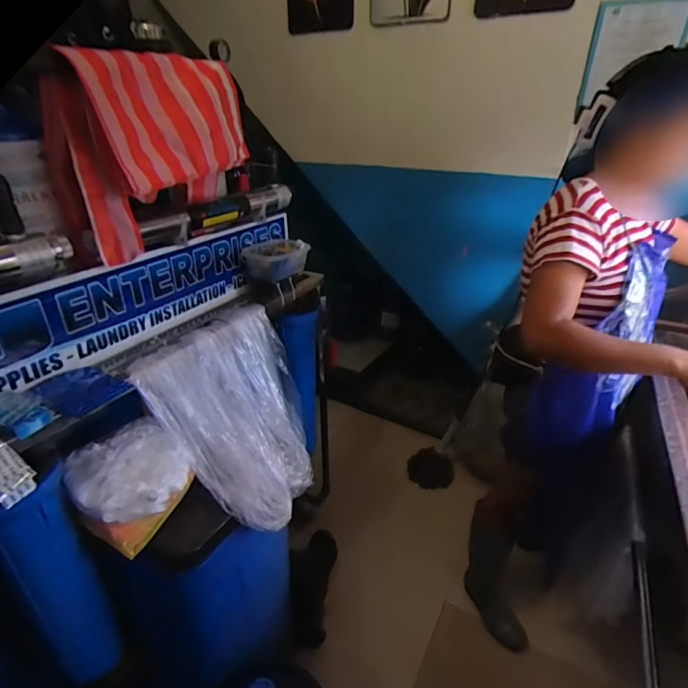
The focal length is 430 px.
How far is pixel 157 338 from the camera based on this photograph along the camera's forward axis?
0.88 meters

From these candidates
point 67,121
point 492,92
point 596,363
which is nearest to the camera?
point 67,121

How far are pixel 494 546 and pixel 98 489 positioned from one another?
1108mm

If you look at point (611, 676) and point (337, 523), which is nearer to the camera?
point (611, 676)

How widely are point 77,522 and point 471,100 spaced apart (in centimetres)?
181.5

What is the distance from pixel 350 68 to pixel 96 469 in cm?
162.2

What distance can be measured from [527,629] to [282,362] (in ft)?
3.59

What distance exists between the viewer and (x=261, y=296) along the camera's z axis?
3.335 feet

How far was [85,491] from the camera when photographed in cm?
67.0

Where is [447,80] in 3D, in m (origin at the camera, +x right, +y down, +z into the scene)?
(0.392, -0.995, 1.642)

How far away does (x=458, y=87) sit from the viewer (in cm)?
165.0

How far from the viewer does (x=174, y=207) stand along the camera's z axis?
94.3 centimetres

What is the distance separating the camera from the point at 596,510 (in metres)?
1.24

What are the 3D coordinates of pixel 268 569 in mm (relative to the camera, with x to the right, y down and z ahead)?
(-154, 458, 881)

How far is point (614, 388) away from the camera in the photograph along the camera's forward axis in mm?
936

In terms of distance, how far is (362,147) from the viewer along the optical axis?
72.47 inches

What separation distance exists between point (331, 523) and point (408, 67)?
5.748 ft

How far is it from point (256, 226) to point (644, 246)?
2.827 feet

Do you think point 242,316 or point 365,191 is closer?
point 242,316

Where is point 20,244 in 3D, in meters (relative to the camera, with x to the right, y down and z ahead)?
(-0.471, -0.146, 0.632)

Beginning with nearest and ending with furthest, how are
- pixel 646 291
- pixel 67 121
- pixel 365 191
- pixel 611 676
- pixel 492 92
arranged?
pixel 67 121 < pixel 646 291 < pixel 611 676 < pixel 492 92 < pixel 365 191

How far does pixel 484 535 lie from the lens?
4.308 ft

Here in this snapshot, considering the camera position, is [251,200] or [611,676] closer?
[251,200]
